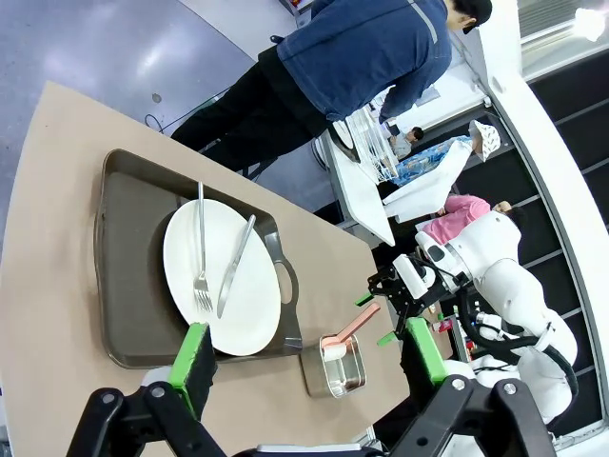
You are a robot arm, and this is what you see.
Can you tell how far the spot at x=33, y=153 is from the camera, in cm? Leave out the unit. 31.7
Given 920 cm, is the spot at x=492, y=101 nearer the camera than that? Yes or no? Yes.
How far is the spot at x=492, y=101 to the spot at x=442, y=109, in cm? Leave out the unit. 72.0
